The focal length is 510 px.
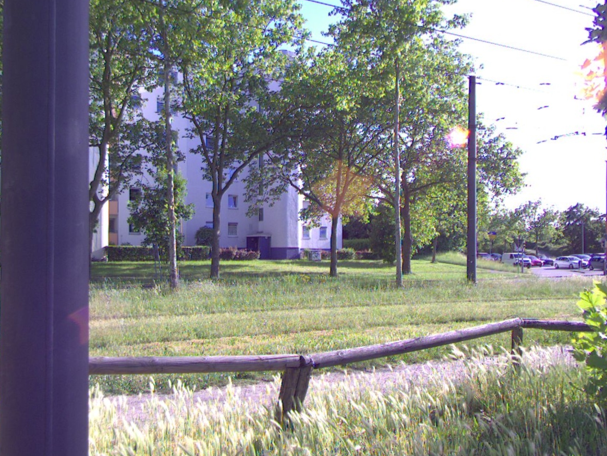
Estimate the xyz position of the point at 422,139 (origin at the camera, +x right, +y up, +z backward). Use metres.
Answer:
(6.83, 4.90, -31.01)

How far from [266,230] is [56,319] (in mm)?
43400

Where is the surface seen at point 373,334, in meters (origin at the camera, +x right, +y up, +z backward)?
(0.97, -1.45, -7.38)

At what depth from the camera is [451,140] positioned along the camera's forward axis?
30903mm

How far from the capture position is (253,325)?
8.95 meters

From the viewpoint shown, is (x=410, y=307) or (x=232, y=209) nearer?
(x=410, y=307)

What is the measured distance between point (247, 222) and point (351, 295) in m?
40.3

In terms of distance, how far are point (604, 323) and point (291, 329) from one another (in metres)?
5.00

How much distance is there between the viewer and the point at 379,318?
1007 centimetres

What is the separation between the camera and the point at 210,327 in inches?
326

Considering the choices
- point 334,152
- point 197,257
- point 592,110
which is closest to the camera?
point 592,110

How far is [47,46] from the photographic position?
5.78 feet

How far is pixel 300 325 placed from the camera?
9101mm

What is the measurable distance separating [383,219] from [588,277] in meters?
45.9

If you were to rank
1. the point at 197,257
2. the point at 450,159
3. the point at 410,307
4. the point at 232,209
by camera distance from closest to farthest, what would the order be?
1. the point at 410,307
2. the point at 450,159
3. the point at 197,257
4. the point at 232,209

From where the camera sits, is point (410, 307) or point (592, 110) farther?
point (410, 307)

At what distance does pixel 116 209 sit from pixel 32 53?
1793 inches

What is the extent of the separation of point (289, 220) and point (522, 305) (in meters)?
39.7

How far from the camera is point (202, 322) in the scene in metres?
8.94

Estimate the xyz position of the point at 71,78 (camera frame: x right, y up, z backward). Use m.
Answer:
(-0.86, 0.53, -1.84)

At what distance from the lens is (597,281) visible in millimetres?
4586

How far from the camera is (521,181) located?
1333 inches

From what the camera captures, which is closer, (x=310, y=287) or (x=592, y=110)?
(x=592, y=110)
